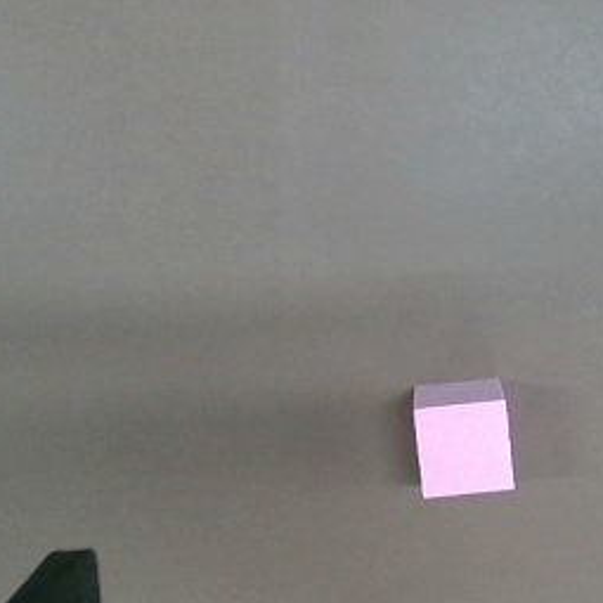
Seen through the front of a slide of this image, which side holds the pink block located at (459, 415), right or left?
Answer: right
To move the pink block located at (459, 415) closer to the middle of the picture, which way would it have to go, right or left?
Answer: left
